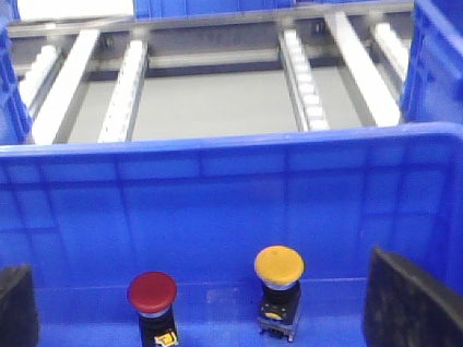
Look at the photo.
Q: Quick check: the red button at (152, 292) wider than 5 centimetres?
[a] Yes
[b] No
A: b
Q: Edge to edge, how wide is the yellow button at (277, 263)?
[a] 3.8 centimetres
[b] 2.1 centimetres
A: a
